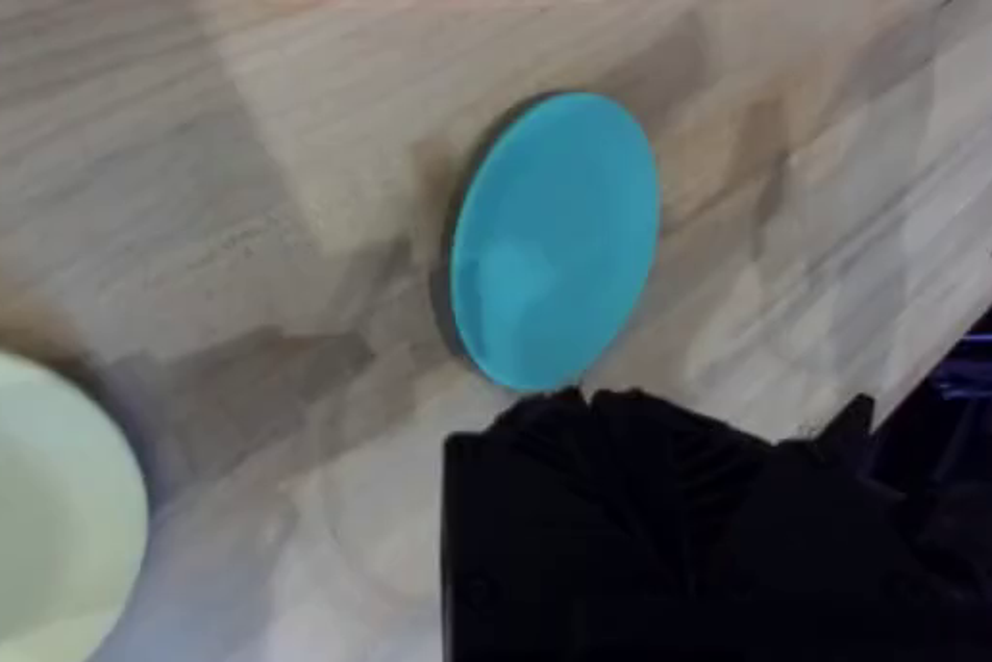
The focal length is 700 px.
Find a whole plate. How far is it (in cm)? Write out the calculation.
Position in the image: (558, 220)
Edges: (502, 384), (606, 99)
Size in pixels = √((606 - 502)² + (384 - 99)²) = 303 px
Real size ≈ 11.4 cm
Distance = focal length · real size / size in pixels = 700 · 11.4 / 303 = 26.3 cm
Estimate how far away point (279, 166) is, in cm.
20.1
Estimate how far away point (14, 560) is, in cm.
18.4
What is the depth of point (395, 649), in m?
0.300
